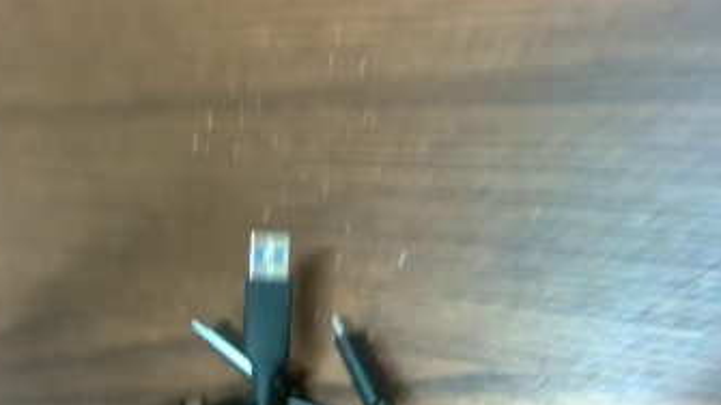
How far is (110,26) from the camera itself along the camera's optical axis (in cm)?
30.3

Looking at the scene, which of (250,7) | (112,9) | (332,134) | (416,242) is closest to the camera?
(416,242)

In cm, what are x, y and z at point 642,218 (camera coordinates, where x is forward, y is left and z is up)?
(19.4, -7.5, -0.5)

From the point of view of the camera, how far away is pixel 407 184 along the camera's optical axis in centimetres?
22.5

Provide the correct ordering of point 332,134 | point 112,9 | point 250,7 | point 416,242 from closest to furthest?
point 416,242, point 332,134, point 250,7, point 112,9

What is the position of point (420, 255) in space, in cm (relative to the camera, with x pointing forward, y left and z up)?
(21.7, -1.8, -1.6)

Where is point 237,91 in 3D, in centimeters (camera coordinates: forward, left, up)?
(26.3, 4.7, 4.2)

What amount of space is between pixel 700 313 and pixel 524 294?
44 millimetres

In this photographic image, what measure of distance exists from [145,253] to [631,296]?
0.173m

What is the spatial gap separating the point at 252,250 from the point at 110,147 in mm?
95

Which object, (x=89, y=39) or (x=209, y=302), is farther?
(x=89, y=39)

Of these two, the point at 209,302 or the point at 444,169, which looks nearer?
the point at 444,169

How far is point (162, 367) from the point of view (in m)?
0.249

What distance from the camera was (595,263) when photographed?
0.642ft

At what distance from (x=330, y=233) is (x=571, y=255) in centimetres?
7.7

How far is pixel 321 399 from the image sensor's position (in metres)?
0.220

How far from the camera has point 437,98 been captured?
0.228 m

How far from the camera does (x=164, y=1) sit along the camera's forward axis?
0.956 ft

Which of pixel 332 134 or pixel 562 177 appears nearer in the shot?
pixel 562 177

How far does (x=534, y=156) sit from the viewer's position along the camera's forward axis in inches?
8.26

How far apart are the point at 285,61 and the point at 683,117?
5.23 inches

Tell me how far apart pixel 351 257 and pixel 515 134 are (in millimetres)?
63

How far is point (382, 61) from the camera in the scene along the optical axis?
239 mm
